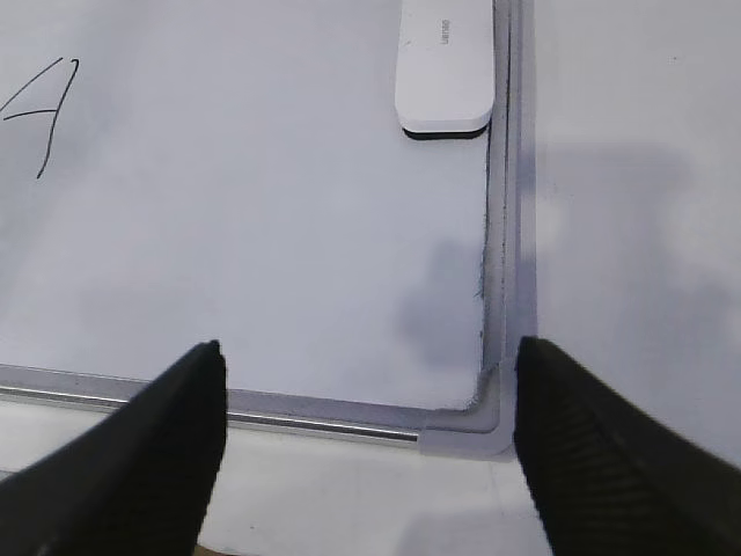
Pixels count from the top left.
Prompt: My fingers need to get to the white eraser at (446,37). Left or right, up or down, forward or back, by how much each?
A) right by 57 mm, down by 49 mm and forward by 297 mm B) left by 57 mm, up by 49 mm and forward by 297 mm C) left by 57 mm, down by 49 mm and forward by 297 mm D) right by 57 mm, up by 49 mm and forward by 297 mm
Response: D)

